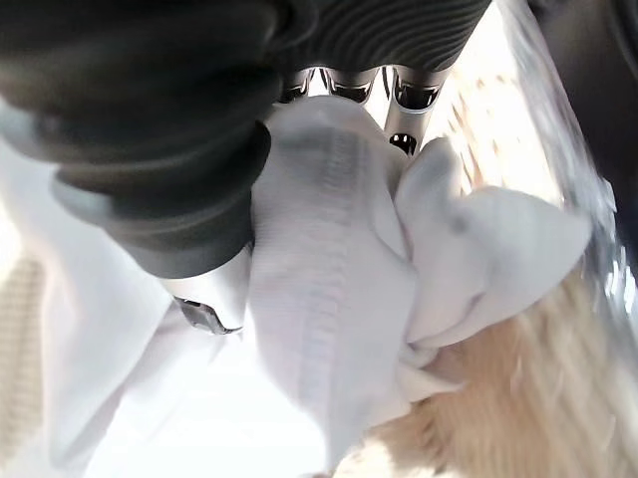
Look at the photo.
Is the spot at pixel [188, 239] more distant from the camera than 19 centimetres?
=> no
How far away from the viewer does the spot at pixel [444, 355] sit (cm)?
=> 15.6 centimetres
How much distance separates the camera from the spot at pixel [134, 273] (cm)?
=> 14.6 centimetres
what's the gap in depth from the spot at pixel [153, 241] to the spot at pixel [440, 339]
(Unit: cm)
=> 4.9 centimetres
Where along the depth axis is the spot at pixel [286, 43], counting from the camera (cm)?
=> 6.1 centimetres
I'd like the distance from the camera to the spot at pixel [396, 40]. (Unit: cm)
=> 7.8 centimetres
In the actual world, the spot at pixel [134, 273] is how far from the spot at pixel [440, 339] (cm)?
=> 13.7 centimetres
